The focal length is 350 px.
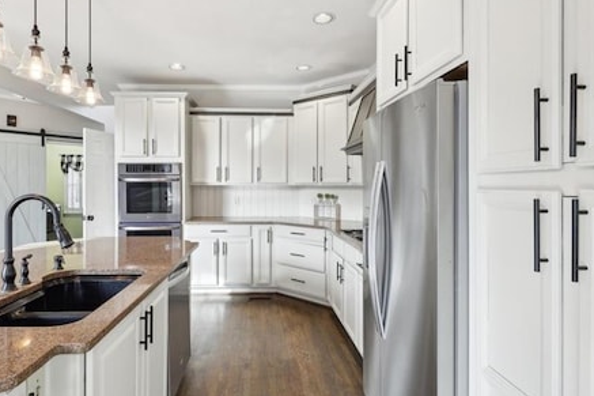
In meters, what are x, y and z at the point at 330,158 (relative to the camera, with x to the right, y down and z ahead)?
(0.36, -0.45, 4.05)

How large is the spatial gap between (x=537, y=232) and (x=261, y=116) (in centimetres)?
371

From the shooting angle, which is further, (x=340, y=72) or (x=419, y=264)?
(x=340, y=72)

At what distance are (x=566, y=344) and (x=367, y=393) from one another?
1.29 metres

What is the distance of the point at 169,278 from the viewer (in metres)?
1.86

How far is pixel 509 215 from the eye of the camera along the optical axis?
1124 millimetres

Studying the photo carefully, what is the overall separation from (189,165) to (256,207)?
1037 mm

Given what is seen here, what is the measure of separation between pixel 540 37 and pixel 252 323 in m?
3.05

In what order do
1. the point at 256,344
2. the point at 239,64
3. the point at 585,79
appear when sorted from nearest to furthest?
the point at 585,79 < the point at 256,344 < the point at 239,64

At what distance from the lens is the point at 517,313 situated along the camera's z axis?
1091 millimetres

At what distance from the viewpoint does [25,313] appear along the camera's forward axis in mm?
1314

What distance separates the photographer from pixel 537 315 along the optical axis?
1012 mm

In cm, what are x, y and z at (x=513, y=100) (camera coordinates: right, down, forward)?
(62, -29, 108)

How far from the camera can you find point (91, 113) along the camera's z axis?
539cm

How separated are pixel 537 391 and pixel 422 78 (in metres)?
1.18

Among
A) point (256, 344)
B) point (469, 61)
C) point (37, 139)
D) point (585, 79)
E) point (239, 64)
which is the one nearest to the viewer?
point (585, 79)

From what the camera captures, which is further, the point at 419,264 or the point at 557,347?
the point at 419,264

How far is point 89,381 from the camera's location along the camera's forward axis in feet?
3.19

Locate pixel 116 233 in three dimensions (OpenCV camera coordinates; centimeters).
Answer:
(-211, 41, 392)

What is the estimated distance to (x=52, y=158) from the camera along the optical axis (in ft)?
22.2

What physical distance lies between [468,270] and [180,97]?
357 cm

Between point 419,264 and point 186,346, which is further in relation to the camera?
point 186,346

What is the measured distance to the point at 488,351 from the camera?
4.02 ft
